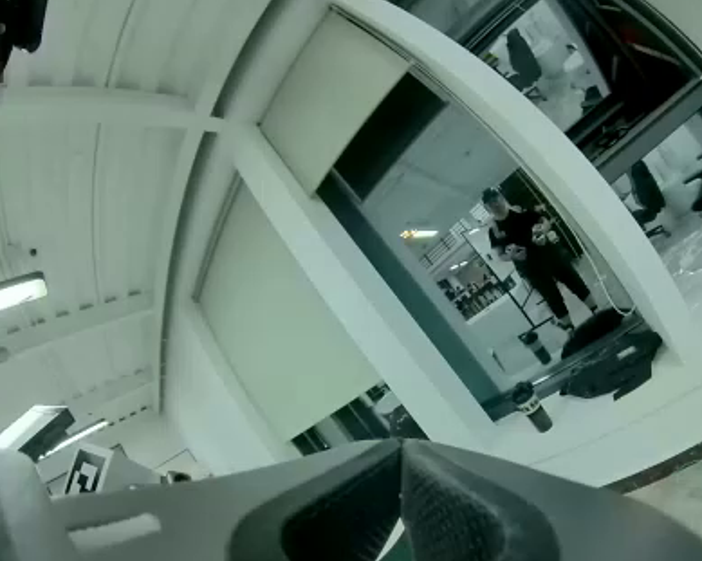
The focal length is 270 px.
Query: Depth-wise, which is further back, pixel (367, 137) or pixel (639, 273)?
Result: Pixel (367, 137), by depth.
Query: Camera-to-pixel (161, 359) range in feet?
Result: Roughly 10.4 ft.
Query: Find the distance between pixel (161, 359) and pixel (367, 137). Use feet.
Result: Around 11.4 ft, point to point.
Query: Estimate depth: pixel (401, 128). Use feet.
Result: I'd say 4.5 ft.
